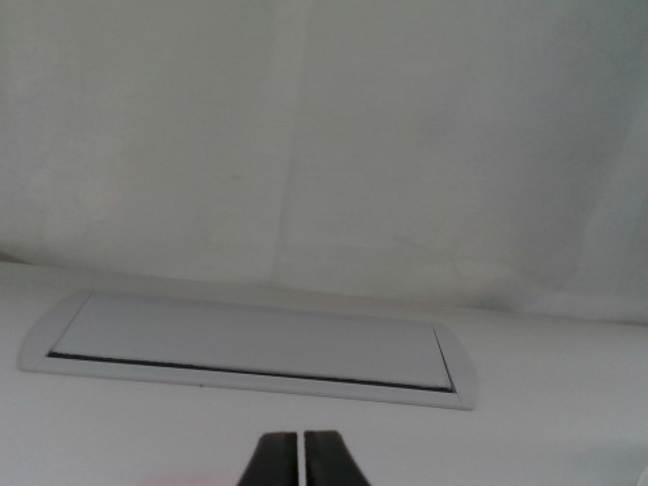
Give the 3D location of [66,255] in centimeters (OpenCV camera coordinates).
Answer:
(-24.4, 1.2, 58.1)

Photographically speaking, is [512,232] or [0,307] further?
[512,232]

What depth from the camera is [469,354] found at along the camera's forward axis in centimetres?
52.2

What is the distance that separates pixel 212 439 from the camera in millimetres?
389

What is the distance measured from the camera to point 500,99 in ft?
1.683

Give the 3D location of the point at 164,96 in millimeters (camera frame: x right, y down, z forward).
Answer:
(-133, -122, 508)

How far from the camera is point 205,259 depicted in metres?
0.578

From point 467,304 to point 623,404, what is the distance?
167mm

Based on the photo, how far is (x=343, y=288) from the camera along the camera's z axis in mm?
594

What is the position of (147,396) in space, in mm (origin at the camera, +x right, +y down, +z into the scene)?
(-121, 105, 420)

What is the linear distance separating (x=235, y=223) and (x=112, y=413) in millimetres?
214

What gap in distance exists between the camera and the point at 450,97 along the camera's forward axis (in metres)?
0.511

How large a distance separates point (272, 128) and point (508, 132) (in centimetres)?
20.2

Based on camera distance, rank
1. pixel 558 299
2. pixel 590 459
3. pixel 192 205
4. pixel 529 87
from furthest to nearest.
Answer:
pixel 558 299
pixel 192 205
pixel 529 87
pixel 590 459

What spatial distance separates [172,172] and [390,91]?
20.2 centimetres

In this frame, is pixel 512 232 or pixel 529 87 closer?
pixel 529 87

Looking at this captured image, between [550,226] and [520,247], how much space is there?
0.107 ft

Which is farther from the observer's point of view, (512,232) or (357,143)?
(512,232)

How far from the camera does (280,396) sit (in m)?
0.438

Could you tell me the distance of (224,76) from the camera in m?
0.499

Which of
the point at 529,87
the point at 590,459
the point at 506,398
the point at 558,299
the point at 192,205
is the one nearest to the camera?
the point at 590,459

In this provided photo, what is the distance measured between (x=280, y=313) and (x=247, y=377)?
9.9 cm

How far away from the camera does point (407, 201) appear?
1.816 feet
